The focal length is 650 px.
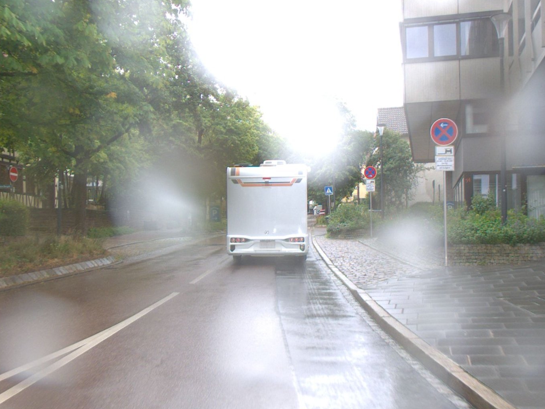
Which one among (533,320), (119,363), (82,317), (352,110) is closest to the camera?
(119,363)

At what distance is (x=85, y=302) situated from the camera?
1041 centimetres

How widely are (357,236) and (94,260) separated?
15.6 m

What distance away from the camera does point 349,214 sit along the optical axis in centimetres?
3347

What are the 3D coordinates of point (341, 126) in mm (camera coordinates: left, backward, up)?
(-6483, -60927, 6936)

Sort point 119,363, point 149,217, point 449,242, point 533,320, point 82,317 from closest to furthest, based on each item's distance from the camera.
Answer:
point 119,363 < point 533,320 < point 82,317 < point 449,242 < point 149,217

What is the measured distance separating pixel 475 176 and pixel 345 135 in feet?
97.7

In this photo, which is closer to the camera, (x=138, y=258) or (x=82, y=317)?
(x=82, y=317)

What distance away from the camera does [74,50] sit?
39.4 feet

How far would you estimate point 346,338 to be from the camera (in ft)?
25.4

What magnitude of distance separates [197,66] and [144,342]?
1779 centimetres

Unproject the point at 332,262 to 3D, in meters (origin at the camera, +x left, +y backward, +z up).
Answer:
(-1.67, -17.92, -1.53)

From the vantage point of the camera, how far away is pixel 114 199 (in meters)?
48.3

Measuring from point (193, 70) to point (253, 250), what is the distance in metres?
8.66

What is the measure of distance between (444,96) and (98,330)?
23886 millimetres

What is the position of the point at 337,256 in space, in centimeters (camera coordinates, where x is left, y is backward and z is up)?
(-194, -1946, -148)

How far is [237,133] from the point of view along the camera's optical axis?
1614 inches

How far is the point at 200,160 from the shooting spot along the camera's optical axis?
4139cm

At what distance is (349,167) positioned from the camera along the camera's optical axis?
59.9 meters

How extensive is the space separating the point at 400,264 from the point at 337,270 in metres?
1.62

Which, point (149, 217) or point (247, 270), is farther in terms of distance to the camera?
point (149, 217)

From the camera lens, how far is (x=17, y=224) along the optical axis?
26.7 metres

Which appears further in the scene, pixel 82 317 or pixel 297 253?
pixel 297 253
